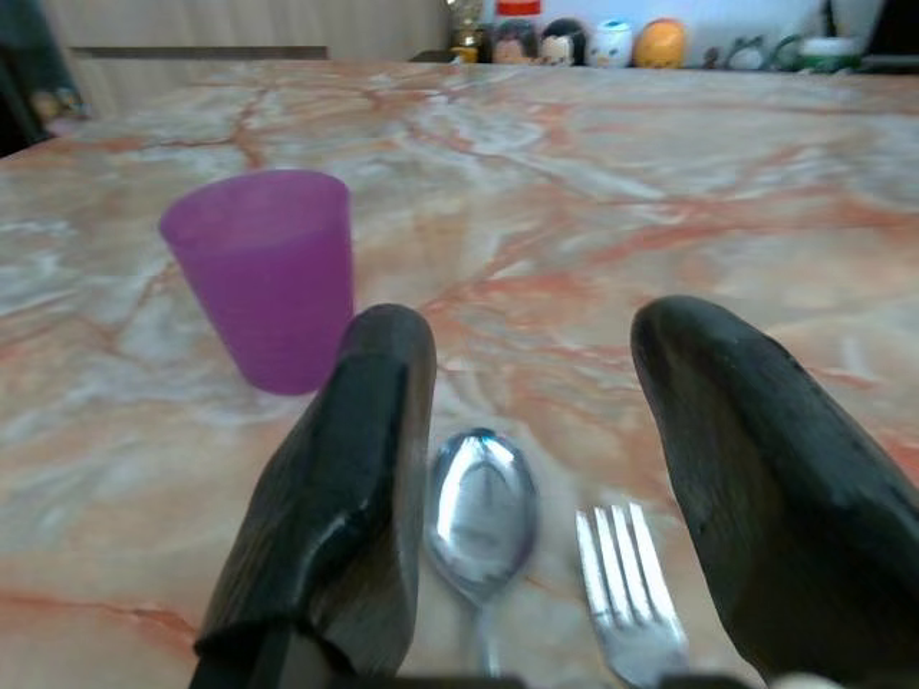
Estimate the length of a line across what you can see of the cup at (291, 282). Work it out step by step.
Actual span ≈ 6.1 cm
Endpoints: (191, 287), (352, 279)
Span in pixels = √((352 − 191)² + (287 − 279)²) = 161 px
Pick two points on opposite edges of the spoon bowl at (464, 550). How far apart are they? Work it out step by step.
Actual span ≈ 3.4 cm
Endpoints: (427, 548), (530, 554)
Span in pixels = √((530 − 427)² + (554 − 548)²) = 103 px
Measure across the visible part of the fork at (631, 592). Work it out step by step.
Actual span ≈ 2.6 cm
Endpoints: (589, 607), (665, 581)
Span in pixels = √((665 − 589)² + (607 − 581)²) = 80 px
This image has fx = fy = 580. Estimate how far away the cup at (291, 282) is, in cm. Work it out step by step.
Distance = focal length × actual span / span in pixels = 580 × 6.1 / 161 = 22.0 cm
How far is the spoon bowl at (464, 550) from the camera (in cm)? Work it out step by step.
Distance = focal length × actual span / span in pixels = 580 × 3.4 / 103 = 19.1 cm
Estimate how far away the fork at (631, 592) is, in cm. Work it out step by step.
Distance = focal length × actual span / span in pixels = 580 × 2.6 / 80 = 18.9 cm
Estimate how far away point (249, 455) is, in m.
0.231
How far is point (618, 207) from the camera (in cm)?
39.3
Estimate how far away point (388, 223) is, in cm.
39.0
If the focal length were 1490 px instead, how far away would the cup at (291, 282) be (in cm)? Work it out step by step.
Distance = focal length × actual span / span in pixels = 1490 × 6.1 / 161 = 56.5 cm
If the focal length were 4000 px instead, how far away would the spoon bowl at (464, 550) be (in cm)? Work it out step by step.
Distance = focal length × actual span / span in pixels = 4000 × 3.4 / 103 = 132.0 cm
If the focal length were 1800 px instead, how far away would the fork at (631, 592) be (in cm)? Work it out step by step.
Distance = focal length × actual span / span in pixels = 1800 × 2.6 / 80 = 58.5 cm
